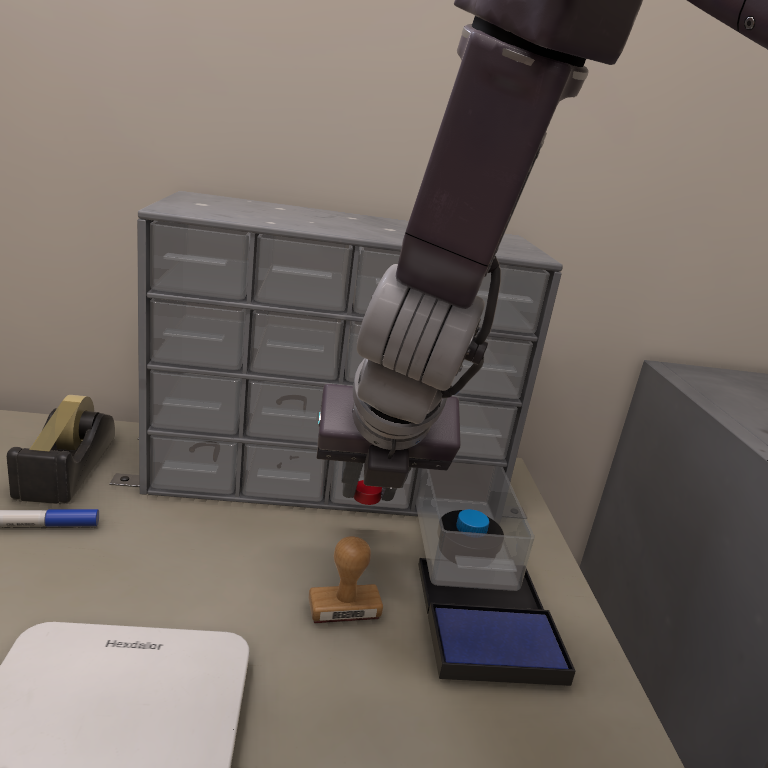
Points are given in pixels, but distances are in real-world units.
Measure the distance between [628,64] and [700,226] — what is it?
222 millimetres

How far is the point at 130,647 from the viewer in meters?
0.479

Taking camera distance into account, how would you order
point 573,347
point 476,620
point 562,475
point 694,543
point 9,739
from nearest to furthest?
point 9,739 → point 476,620 → point 694,543 → point 573,347 → point 562,475

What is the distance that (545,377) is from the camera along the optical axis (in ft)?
2.920

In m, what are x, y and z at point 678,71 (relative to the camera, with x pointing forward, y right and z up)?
(0.748, 0.343, 0.364)

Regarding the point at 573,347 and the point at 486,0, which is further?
the point at 573,347

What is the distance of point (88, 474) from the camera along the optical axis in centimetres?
70.5

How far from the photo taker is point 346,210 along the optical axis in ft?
2.578

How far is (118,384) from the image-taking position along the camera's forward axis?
855 millimetres

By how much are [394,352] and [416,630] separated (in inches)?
11.47

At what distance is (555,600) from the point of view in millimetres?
622

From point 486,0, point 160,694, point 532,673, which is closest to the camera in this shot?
point 486,0

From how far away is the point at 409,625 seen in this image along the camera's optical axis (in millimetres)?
564

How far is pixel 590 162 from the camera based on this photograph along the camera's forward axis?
78.2 cm

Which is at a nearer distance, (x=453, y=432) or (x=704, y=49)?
(x=453, y=432)

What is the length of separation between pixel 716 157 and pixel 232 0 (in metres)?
0.596

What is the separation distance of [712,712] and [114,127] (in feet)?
2.995

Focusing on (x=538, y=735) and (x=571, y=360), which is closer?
(x=538, y=735)

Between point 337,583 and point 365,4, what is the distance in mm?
611

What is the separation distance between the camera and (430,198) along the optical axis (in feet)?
1.102

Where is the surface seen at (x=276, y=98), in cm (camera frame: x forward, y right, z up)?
(73.3, -12.3, 32.6)

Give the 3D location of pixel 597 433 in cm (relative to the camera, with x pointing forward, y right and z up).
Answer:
(93.0, 30.9, -7.2)

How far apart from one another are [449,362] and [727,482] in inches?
18.22
